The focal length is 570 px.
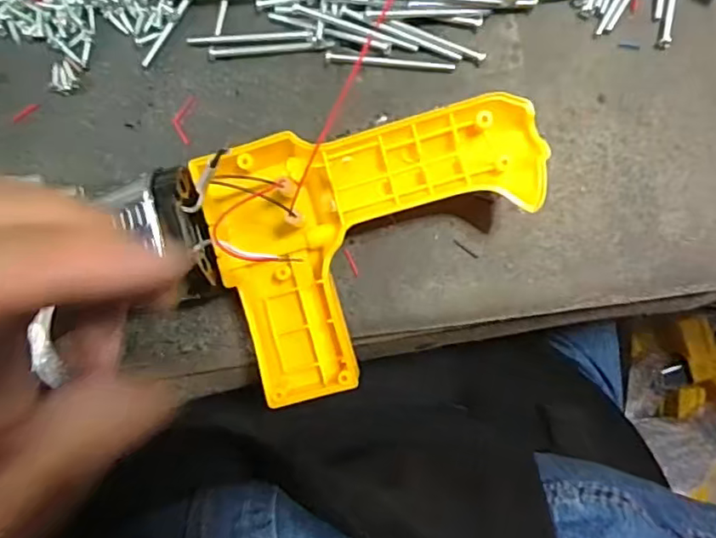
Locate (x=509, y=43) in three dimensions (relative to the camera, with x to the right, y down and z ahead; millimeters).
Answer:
(74, -110, 290)

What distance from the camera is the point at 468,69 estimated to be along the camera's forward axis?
28.7 centimetres

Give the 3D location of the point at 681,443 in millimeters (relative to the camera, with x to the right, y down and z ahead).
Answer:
(524, 283, 940)

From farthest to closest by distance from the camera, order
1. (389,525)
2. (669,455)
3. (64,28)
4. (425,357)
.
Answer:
(669,455)
(425,357)
(64,28)
(389,525)

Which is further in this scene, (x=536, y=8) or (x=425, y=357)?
(x=425, y=357)

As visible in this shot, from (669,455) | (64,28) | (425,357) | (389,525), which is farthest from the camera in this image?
(669,455)

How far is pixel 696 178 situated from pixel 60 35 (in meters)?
0.322

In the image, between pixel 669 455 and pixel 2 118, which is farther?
pixel 669 455

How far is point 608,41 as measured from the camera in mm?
294

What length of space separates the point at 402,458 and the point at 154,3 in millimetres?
248

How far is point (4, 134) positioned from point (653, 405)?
3.302 feet

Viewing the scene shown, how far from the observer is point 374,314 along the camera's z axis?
11.17 inches

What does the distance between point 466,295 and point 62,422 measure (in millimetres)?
203

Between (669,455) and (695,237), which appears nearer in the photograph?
(695,237)

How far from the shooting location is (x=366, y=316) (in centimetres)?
28.3

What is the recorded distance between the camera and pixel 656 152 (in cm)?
29.3

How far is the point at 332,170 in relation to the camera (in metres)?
0.262

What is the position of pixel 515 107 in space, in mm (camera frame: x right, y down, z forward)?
(67, -69, 252)

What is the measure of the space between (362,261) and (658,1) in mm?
193

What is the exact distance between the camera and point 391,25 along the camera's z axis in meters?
0.281

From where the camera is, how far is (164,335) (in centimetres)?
27.6

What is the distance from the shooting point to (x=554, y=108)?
0.290m

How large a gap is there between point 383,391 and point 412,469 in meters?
0.082
